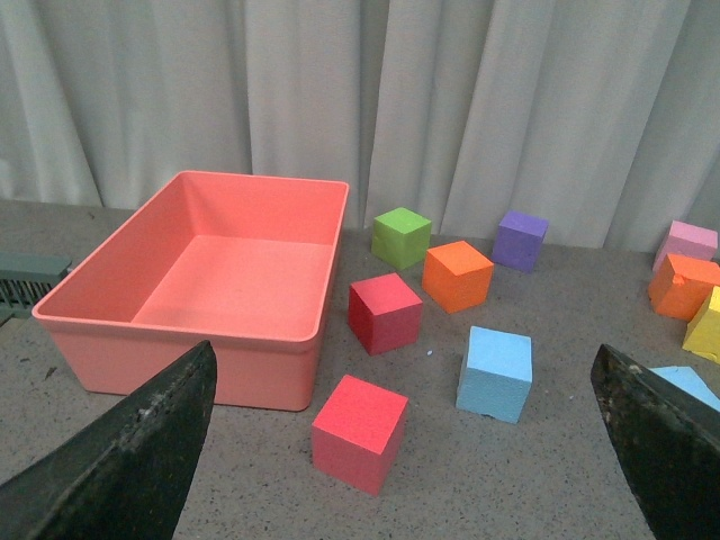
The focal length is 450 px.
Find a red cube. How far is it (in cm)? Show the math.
Location: (358, 428)
Edges: (337, 478), (377, 387)
Size in pixels = sqrt((377 - 337)^2 + (478 - 387)^2) = 99 px
True size: about 7.9 cm
Distance = focal length * true size / size in pixels = 450 * 7.9 / 99 = 35.9 cm
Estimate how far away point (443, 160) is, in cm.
68.6
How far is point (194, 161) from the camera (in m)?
0.690
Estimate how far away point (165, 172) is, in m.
0.731
